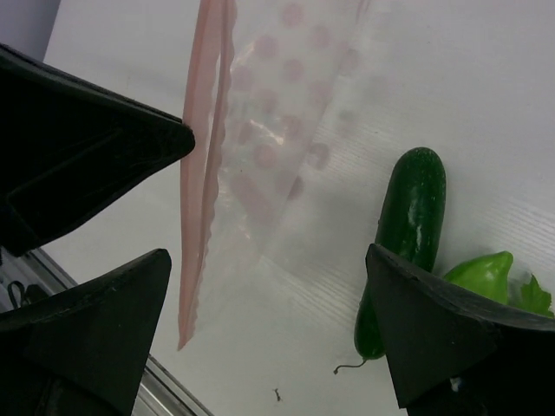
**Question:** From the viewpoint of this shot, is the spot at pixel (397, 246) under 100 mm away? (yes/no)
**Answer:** No.

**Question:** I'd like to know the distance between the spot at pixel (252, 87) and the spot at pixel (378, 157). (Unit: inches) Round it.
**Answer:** 6 in.

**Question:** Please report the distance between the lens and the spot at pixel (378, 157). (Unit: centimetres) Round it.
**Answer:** 30 cm.

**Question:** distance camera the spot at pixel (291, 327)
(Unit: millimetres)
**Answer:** 331 mm.

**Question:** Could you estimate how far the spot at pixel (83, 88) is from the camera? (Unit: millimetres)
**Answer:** 125 mm.

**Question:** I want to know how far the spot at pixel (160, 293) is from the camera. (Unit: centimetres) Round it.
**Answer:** 14 cm.

